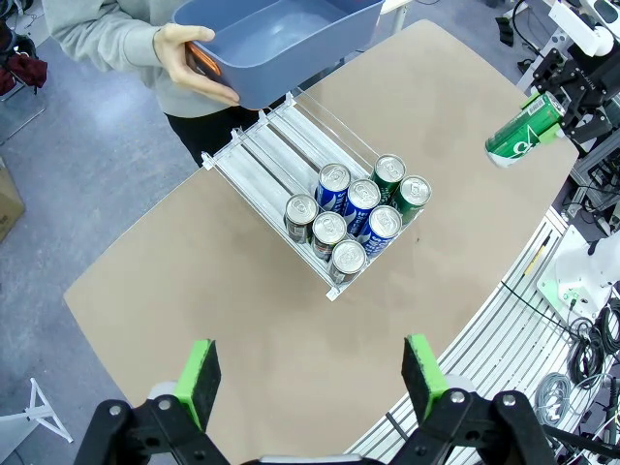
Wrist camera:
From the surface at (186, 117) to the surface at (99, 107) it is 1.55 metres.
The depth of the surface at (490, 362) is 0.72 metres.
Between the surface at (410, 246) and the surface at (60, 152), the one that lies farther from the camera is the surface at (60, 152).
